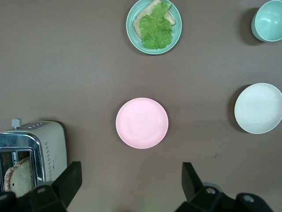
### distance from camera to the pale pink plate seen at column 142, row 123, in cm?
66.9 cm

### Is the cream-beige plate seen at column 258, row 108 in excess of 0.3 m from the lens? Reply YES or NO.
YES

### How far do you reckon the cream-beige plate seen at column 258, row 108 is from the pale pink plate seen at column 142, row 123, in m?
0.457 m

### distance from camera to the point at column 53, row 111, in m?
0.653 m

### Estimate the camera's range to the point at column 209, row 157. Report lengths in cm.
69.4 cm

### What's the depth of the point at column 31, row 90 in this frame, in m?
0.641 m

